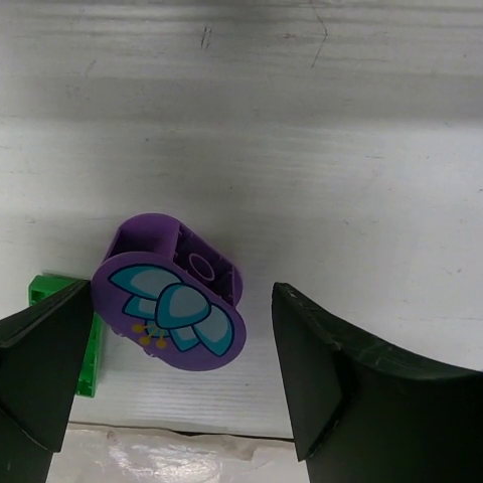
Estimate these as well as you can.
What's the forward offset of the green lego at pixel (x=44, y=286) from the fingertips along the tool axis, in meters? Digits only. 0.011
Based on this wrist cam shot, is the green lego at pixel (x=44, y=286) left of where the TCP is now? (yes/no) yes
